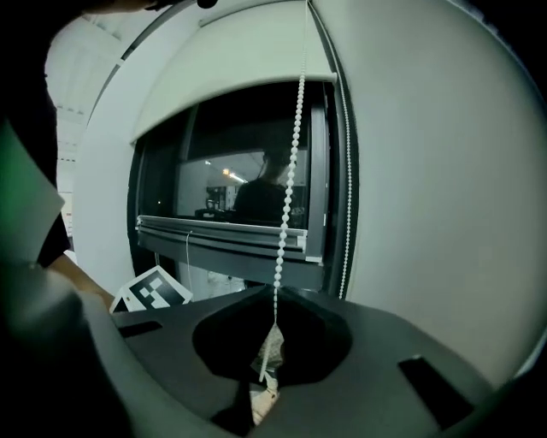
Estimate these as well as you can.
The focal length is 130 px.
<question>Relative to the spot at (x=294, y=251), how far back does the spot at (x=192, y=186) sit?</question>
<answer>9.5 cm.</answer>
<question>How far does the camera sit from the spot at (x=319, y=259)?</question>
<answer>24.5 cm.</answer>
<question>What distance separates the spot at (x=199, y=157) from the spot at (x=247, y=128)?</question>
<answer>17.4 cm.</answer>
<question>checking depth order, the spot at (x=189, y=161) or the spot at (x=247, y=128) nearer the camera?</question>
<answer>The spot at (x=247, y=128).</answer>
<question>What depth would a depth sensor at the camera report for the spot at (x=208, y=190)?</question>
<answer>33.7 cm.</answer>
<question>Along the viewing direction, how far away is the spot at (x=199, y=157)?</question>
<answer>34.6 cm.</answer>
